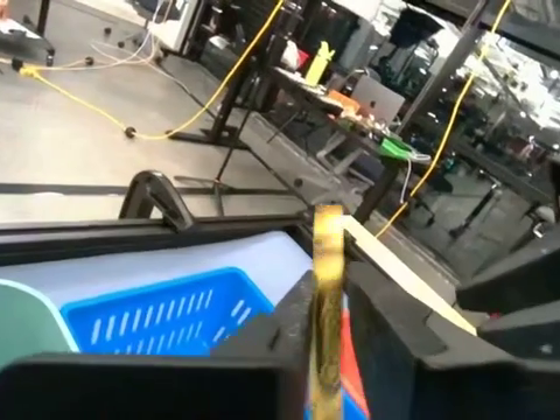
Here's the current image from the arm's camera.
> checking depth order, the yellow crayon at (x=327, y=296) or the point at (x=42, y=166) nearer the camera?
The yellow crayon at (x=327, y=296)
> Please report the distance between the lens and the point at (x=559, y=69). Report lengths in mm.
Approx. 2763 millimetres
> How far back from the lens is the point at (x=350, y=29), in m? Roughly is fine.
Approx. 3.46 metres
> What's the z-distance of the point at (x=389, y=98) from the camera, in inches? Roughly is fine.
Approx. 80 inches
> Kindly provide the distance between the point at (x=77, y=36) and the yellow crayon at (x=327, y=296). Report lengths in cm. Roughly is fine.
Approx. 409 centimetres
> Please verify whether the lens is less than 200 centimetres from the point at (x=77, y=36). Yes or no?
No
